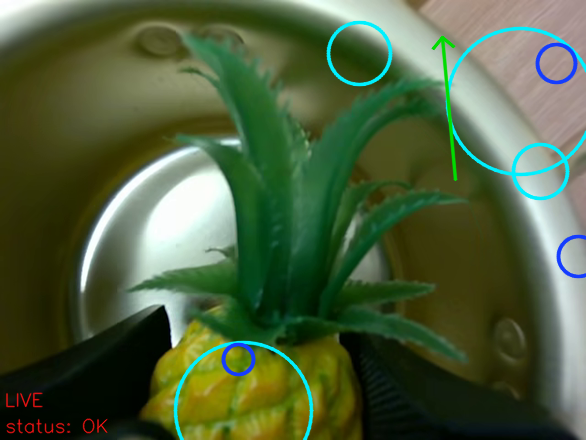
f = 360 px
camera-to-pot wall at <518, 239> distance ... 7.3 cm
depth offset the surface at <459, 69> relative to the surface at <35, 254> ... -5.1 cm
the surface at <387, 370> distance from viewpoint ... 7.7 cm
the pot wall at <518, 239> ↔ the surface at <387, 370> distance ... 3.9 cm
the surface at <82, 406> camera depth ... 7.6 cm
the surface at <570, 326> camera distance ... 6.9 cm
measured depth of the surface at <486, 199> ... 7.7 cm
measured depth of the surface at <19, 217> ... 10.7 cm
